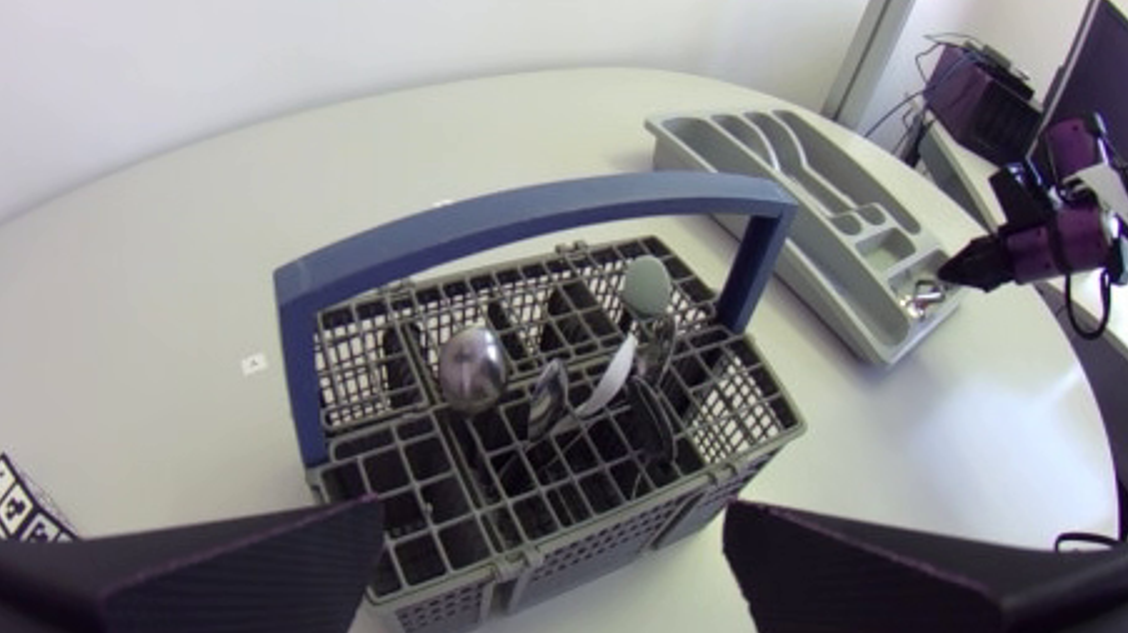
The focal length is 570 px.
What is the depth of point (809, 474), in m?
0.386
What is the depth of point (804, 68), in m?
1.073
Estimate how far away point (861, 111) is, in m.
0.835
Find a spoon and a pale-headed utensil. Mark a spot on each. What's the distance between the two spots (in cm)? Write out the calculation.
Spoon: pixel (471, 364), depth ≈ 21.7 cm
Pale-headed utensil: pixel (644, 288), depth ≈ 28.0 cm
Difference across the image ≈ 8.6 cm
Depth difference = 28.0 − 21.7 = 6.3 cm
Total distance = √(difference across the image² + depth difference²) = √(8.6² + 6.3²) = 10.7 cm
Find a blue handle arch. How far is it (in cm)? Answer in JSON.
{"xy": [528, 213], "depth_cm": 17.0}
